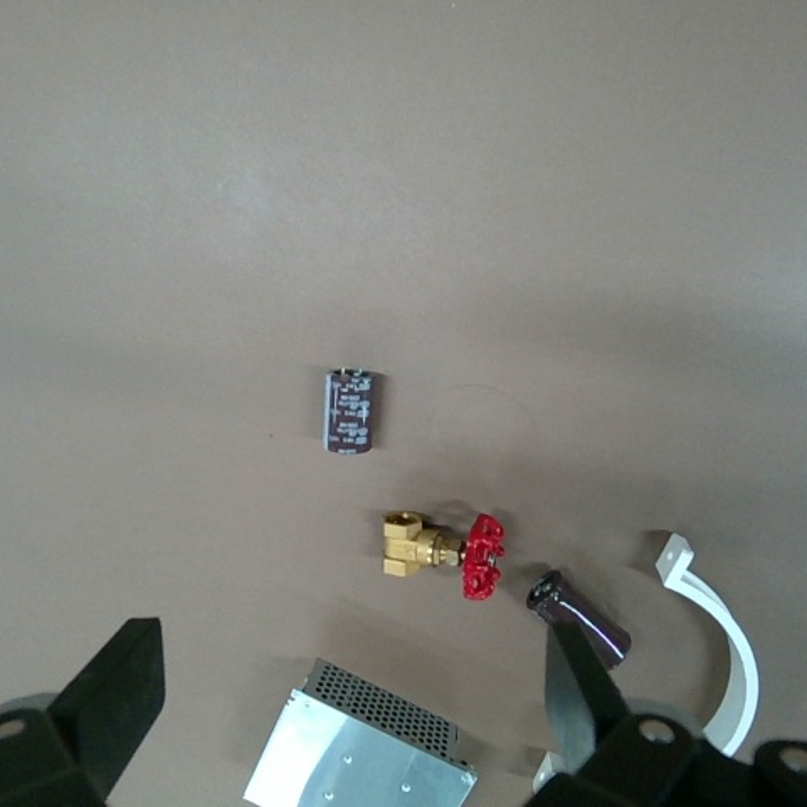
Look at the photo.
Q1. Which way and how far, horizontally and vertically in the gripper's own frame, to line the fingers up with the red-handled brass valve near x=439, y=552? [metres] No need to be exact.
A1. right 0.04 m, down 0.04 m

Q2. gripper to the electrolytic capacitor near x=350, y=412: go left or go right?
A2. left

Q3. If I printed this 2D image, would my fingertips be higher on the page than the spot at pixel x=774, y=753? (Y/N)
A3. Y

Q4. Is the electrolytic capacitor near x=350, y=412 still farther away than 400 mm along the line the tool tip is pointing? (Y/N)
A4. N

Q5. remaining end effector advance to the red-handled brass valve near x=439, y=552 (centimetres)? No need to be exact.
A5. approximately 22 cm

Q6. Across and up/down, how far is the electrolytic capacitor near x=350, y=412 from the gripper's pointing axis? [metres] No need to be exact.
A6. left 0.02 m, up 0.04 m

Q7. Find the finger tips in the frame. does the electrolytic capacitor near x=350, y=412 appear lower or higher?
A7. higher

